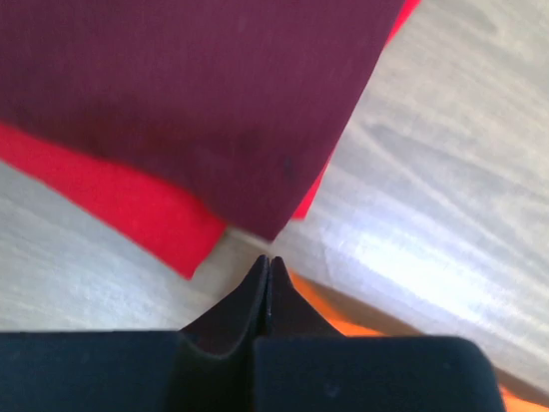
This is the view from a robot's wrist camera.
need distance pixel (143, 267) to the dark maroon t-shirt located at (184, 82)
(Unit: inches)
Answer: About 3.6 in.
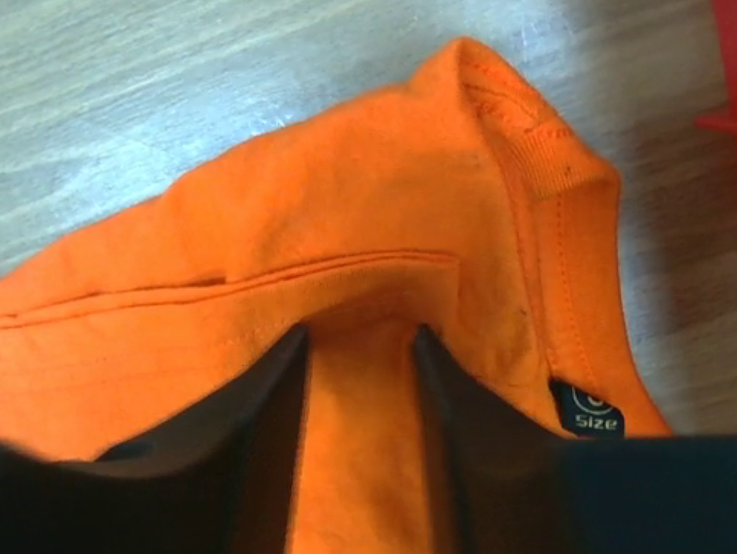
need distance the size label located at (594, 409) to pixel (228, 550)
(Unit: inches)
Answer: About 4.2 in.
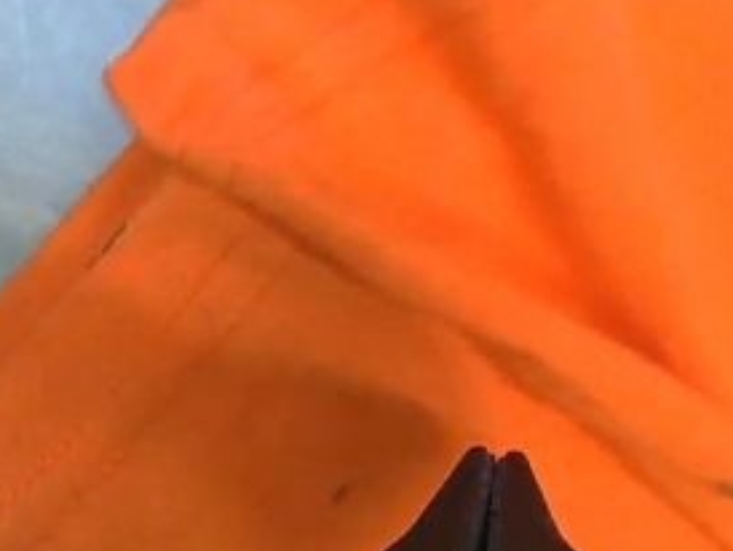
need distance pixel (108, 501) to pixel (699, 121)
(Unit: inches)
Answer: About 4.5 in.
